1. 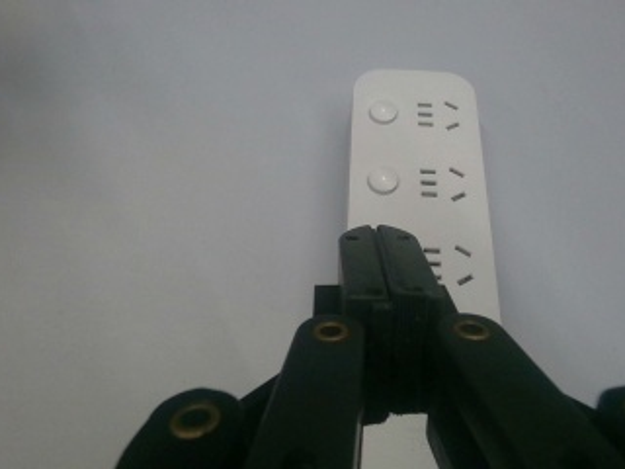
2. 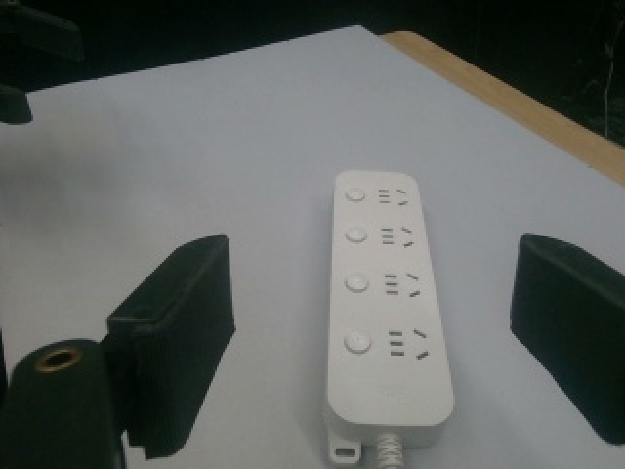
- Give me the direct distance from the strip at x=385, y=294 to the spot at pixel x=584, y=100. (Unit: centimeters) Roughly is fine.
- Approx. 197cm.
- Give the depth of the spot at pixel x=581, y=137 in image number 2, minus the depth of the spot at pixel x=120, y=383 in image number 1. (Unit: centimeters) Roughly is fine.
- 26cm.
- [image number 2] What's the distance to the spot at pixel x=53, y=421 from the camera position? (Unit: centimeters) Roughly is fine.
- Approx. 5cm.
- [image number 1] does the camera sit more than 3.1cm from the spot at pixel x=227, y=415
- Yes.
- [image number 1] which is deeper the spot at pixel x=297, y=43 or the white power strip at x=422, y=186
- The spot at pixel x=297, y=43.
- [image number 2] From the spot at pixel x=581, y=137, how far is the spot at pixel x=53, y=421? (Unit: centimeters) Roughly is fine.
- Approx. 54cm.
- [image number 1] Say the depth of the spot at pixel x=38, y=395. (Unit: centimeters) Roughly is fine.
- Approx. 20cm.
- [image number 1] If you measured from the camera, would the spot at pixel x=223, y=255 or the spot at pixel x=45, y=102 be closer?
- The spot at pixel x=223, y=255.
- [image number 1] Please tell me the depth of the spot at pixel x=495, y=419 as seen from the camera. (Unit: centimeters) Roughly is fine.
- Approx. 5cm.
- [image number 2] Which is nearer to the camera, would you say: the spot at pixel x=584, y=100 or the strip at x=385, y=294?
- The strip at x=385, y=294.
